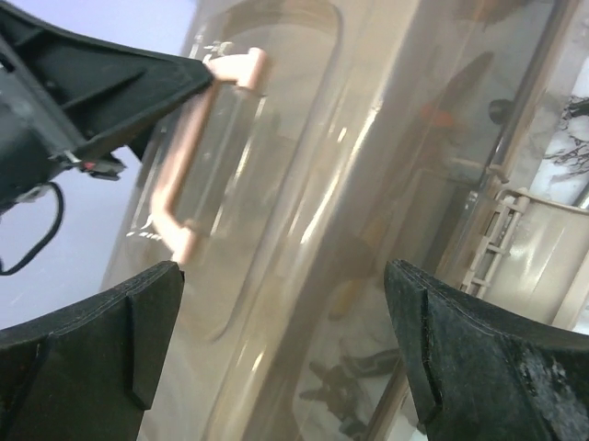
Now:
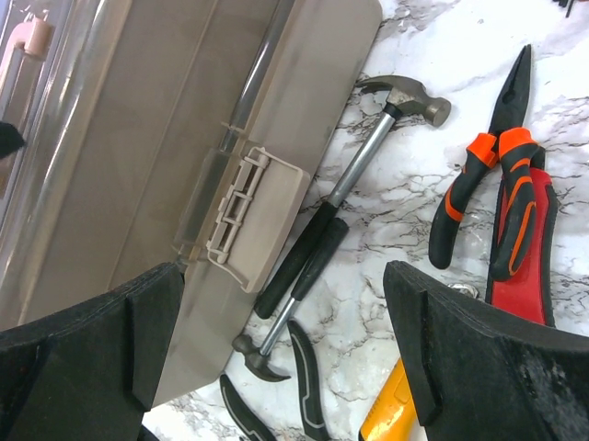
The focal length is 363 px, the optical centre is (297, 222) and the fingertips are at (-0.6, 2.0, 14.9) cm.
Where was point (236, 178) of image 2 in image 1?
[490, 228]
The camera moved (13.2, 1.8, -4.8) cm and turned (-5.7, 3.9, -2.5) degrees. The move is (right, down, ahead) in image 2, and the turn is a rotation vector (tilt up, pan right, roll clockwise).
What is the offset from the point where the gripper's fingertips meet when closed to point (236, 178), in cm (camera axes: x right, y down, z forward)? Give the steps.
In image 1: (490, 228)
Lens distortion: small
Corrected for the turn = (490, 228) rotated by (5.7, -3.9, 2.5) degrees = (460, 200)
Parallax in x = 460 - 236 = 224 px
Pixels from centre = 460 - 297 = 163 px
Depth = (focal length × move right - pixels from centre × move ahead) / parallax = (363 × 13.2 - 163 × (-4.8)) / 224 = (4791.6 - (-782.4)) / 224 = 5574 / 224 = 24.9 cm
Right of the camera = (x - centre x) × depth / focal length = (236 - 297) × 24.9 / 363 = -4.2 cm
Down from the camera = (y - centre y) × depth / focal length = (178 - 222) × 24.9 / 363 = -3.0 cm
Offset = (right, down, depth) - fingertips = (-4.2, -3.0, 24.9) - (-0.6, 2.0, 14.9) = (-3.6, -5.0, 10.0) cm
Would closing now pinch that exact spot? no
